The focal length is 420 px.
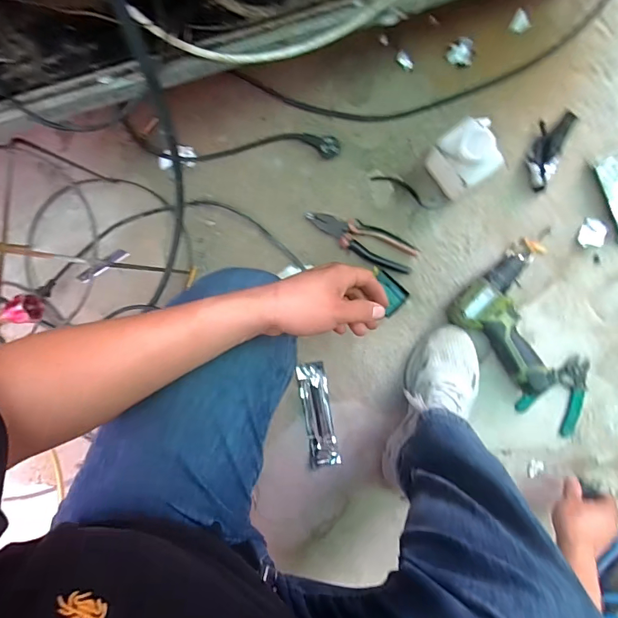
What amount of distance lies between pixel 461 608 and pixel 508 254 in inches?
21.67

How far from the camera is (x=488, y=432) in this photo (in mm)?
690

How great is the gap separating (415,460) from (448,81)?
22.90 inches

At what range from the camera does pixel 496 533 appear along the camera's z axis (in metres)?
0.339

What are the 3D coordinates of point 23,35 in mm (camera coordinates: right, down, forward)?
(-273, -261, 399)

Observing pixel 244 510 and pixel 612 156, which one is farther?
pixel 612 156

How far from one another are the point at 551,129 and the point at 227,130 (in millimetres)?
520

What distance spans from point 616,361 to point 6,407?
0.790 metres

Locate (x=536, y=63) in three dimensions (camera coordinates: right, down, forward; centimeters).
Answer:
(35.6, -38.5, 65.3)

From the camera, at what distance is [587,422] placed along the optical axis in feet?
2.204

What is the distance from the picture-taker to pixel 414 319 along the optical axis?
699 mm

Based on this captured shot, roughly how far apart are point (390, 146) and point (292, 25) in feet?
0.890

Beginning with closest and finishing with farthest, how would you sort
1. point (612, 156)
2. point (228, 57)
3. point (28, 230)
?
point (228, 57), point (612, 156), point (28, 230)

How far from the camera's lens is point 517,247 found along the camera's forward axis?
2.206 feet

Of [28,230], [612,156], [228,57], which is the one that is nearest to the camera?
[228,57]

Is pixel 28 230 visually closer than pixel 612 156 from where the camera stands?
No

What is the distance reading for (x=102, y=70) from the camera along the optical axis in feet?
1.377

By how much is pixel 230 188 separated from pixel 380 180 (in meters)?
0.252

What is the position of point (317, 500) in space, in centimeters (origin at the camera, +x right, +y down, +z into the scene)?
(1.5, 33.2, 72.2)

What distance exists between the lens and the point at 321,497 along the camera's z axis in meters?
0.722

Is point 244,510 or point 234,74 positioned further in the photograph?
point 234,74

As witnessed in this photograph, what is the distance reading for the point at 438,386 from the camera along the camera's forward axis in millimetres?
629

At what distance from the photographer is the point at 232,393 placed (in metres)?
0.446
